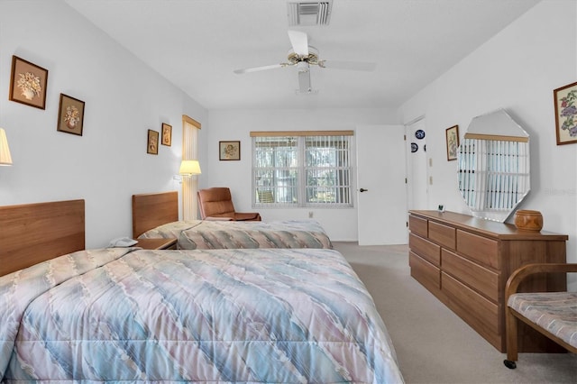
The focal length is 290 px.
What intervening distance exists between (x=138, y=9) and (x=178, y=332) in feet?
7.63

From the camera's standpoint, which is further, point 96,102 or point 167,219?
point 167,219

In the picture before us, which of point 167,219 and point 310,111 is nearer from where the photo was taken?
point 167,219

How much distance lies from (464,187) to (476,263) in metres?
1.10

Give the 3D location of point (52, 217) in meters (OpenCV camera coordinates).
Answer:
(-1.63, 0.18, 2.04)

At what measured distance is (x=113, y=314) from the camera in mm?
1265

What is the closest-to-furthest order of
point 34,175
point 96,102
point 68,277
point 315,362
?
point 315,362, point 68,277, point 34,175, point 96,102

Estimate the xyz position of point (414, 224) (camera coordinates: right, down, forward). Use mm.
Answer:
(1465, 373, 3424)

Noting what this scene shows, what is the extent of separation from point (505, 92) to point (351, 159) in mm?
3034

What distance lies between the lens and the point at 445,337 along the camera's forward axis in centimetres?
219

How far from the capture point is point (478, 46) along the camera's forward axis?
2.90 meters

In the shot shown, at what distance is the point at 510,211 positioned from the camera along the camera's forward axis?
2.46 meters

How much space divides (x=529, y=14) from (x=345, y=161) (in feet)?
11.3

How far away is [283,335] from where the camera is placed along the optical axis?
48.0 inches

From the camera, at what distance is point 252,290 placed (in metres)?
1.39

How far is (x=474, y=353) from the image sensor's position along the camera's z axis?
6.47ft

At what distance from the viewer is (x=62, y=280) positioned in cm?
155

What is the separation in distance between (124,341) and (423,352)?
1834mm

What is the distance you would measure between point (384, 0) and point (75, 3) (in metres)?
2.28

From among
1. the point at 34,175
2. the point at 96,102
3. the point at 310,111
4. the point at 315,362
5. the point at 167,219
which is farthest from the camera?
the point at 310,111

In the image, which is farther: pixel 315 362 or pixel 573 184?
pixel 573 184

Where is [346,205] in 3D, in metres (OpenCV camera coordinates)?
(1.08, 0.24, 5.48)

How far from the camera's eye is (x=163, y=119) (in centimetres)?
369
